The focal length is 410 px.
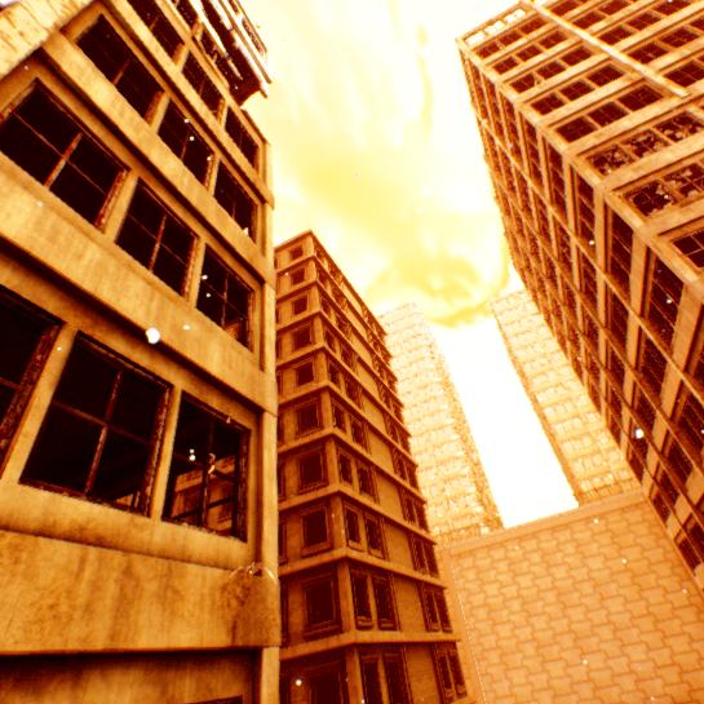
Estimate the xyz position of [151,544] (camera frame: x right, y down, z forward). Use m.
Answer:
(-1.90, 1.83, 4.16)

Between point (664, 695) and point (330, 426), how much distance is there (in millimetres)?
44386

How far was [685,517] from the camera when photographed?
23.6 m

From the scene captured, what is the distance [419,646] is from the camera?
2290 cm

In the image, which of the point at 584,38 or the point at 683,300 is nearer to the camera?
the point at 683,300

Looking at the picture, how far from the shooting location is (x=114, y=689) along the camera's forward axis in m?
3.43

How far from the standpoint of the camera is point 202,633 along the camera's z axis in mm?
4154

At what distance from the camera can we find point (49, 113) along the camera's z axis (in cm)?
590

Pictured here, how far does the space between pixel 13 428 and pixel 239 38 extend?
54.3ft

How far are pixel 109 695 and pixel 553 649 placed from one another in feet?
181

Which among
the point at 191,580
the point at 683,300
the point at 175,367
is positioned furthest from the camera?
the point at 683,300

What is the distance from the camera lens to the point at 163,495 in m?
4.48

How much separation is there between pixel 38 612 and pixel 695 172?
90.4 feet

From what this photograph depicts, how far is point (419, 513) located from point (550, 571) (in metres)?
26.2

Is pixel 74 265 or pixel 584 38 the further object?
pixel 584 38

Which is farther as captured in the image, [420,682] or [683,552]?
[683,552]

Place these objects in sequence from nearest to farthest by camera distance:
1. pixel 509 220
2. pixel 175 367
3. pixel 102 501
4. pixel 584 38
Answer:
pixel 102 501 < pixel 175 367 < pixel 584 38 < pixel 509 220

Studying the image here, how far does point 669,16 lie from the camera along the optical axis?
1966 cm

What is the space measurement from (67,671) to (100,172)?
6.49m

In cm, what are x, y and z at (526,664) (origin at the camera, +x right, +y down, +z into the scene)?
(1864, 3306, 4488)

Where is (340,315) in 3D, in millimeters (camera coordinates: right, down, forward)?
(-857, -2964, 32848)

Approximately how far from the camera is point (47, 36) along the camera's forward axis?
5.12 m

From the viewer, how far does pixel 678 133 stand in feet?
58.0
